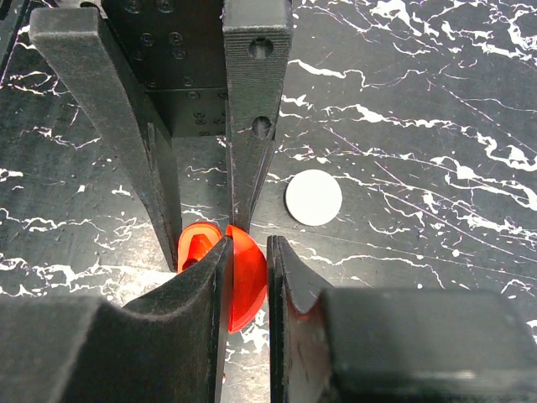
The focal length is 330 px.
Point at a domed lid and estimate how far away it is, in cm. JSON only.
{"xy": [244, 273], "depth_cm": 13.8}
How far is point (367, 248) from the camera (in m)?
0.301
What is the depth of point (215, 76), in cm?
14.3
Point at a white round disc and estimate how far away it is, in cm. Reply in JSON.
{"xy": [312, 197], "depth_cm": 29.1}
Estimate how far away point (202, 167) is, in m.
0.301
